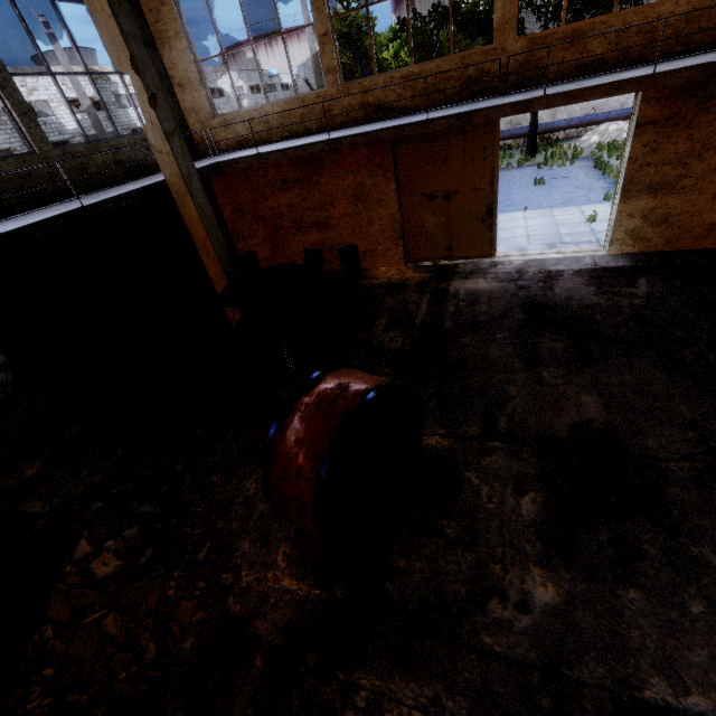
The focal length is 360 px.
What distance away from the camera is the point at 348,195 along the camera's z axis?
10836 mm

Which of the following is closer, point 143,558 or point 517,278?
point 143,558

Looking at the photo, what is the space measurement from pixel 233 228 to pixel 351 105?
581 cm

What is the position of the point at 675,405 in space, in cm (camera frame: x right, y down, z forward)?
(481, 72, 543)

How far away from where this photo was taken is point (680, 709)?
301 centimetres

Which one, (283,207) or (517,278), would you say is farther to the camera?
(283,207)

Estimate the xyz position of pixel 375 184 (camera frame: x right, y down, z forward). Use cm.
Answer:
(50, -506, 1041)

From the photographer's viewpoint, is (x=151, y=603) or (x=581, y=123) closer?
(x=151, y=603)

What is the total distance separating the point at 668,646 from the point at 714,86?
1012 centimetres

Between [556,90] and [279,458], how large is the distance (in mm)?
8046

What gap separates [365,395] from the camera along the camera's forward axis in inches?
152

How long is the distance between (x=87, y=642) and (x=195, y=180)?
305 inches

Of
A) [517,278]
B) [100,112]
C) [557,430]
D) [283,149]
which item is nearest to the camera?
[557,430]

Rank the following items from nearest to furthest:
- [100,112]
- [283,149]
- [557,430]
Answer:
[557,430] < [283,149] < [100,112]

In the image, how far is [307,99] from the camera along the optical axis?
9.62 m

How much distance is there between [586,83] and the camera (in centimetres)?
655

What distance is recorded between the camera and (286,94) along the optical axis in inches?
2219

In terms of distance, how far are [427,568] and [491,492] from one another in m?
1.34

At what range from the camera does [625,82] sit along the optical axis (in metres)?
5.89

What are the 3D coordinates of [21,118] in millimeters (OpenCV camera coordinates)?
(-6739, -4810, 7176)

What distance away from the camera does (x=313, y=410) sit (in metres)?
3.85

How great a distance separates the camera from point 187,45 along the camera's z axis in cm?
970

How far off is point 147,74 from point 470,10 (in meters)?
18.6
